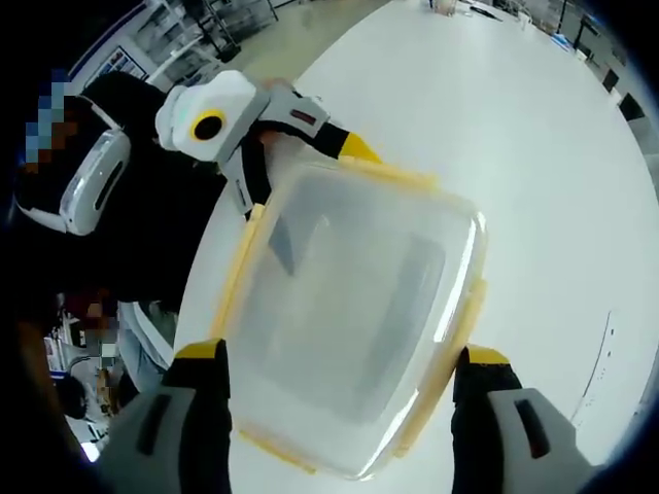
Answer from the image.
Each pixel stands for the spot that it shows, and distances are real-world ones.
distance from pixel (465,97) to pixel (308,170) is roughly 25.1 centimetres
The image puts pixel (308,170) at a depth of 22.6 centimetres.
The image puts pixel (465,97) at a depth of 21.4 centimetres.
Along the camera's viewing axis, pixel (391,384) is 16.4 centimetres out.
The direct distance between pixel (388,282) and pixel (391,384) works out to 9.3 centimetres.
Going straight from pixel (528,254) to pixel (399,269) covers 14.3 centimetres.
